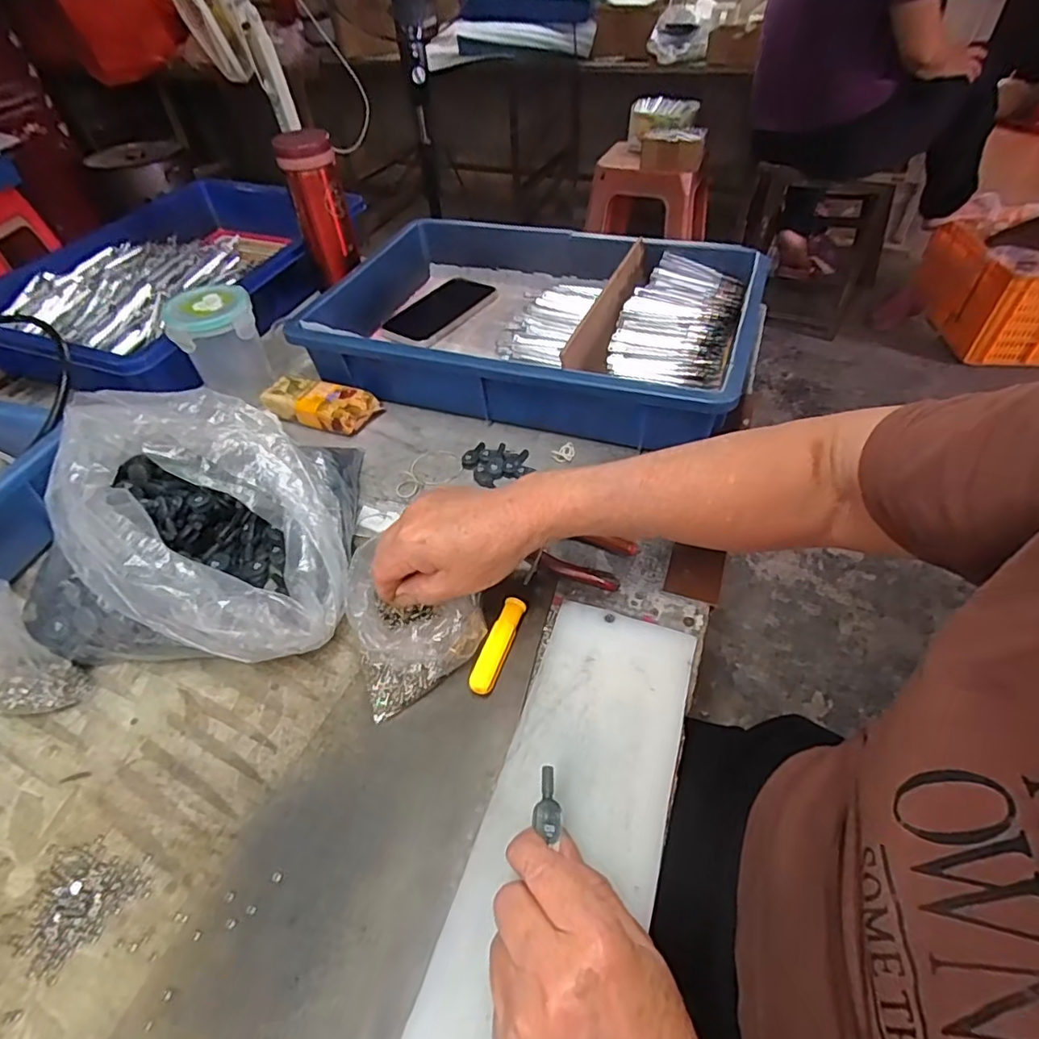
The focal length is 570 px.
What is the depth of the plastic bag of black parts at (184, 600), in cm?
42.2
